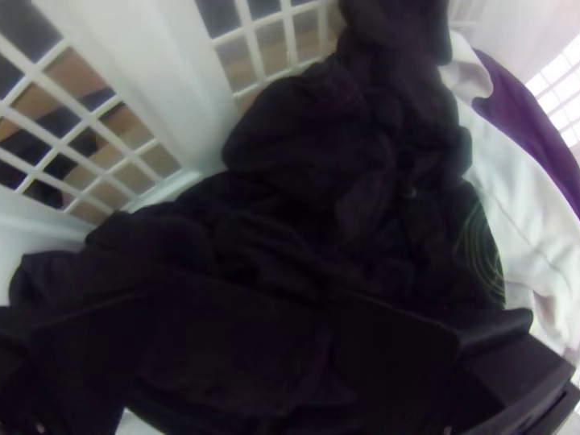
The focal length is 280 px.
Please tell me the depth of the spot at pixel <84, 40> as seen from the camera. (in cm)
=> 6.8 centimetres
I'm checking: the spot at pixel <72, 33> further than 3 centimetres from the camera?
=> yes
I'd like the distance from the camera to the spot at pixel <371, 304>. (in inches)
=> 3.1 inches
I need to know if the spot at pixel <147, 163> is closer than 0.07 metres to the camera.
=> no
